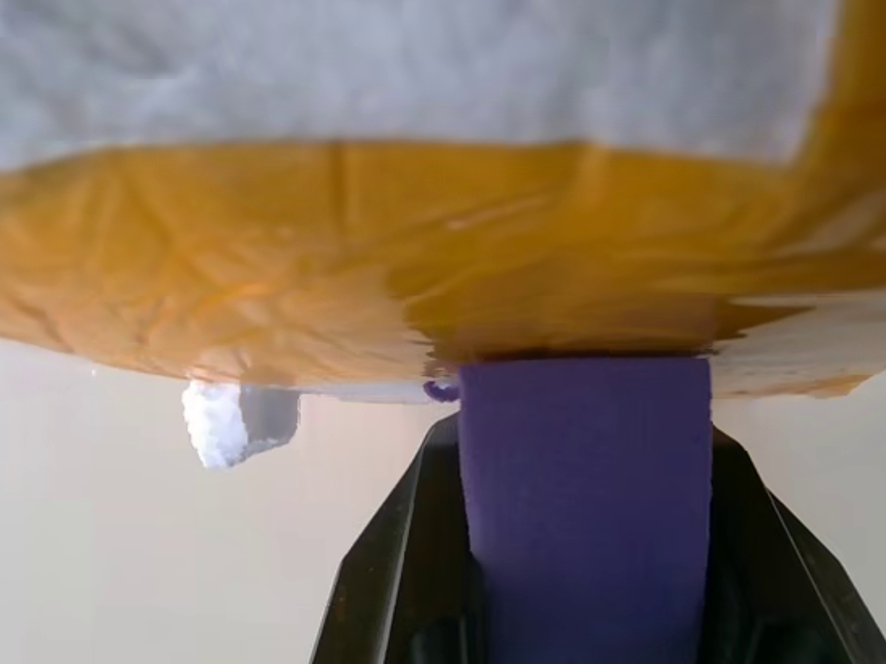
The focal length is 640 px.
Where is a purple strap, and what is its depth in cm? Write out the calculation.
Position in the image: (587, 453)
Edges: (472, 548), (707, 548)
Apparent span = 707 − 472 = 235 px
True span ≈ 2.3 cm
Distance from the camera = focal length × true span / apparent span = 640 × 2.3 / 235 = 6.3 cm
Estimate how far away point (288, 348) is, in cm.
7.0
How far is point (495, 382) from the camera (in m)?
0.062
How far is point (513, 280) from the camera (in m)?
0.053
